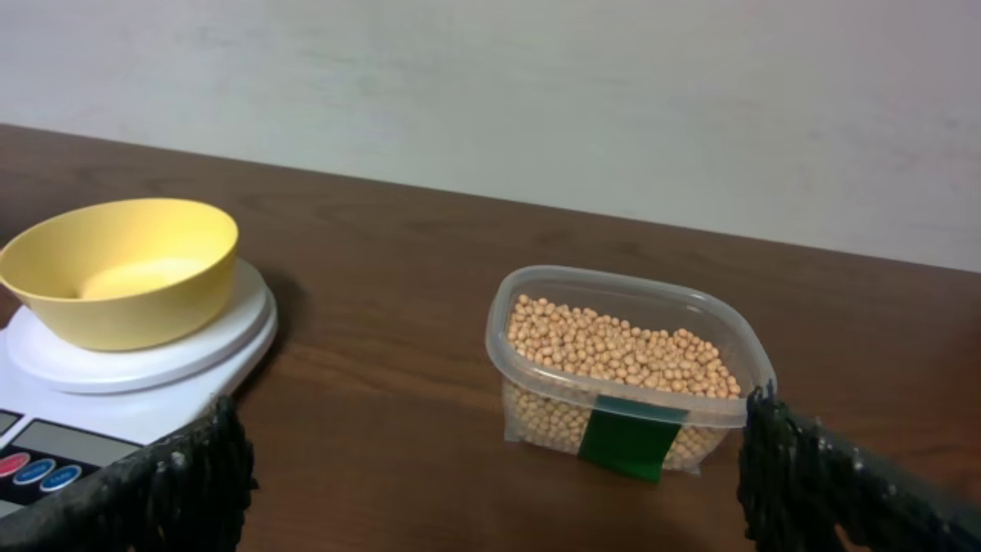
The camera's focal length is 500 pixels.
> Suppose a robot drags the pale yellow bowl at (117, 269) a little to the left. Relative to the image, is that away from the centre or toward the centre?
Away from the centre
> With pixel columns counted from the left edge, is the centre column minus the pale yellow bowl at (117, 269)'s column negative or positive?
Positive
